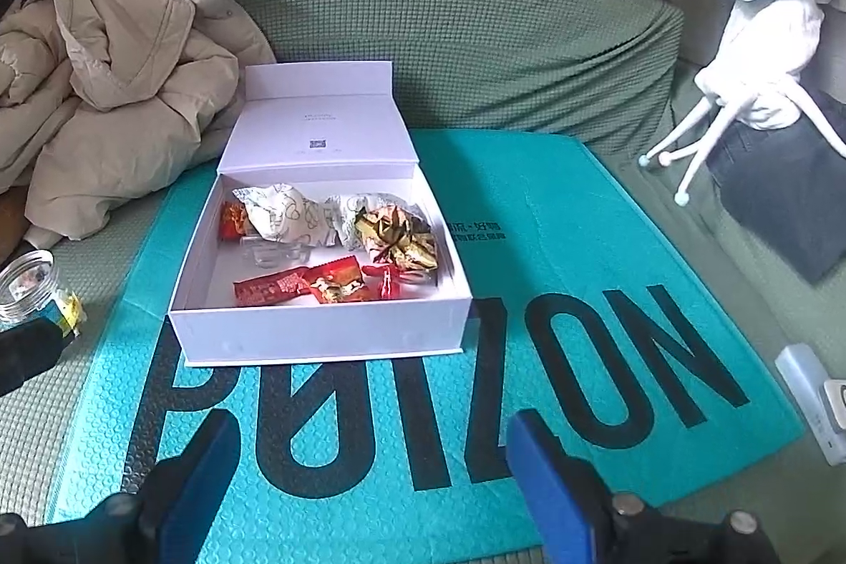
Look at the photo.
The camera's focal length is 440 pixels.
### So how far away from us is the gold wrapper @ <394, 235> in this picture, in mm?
352

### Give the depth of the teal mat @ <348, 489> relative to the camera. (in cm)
26.0

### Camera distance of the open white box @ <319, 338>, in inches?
12.6

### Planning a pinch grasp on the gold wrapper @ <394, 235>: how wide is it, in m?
0.044

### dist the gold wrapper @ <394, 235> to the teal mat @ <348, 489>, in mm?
198

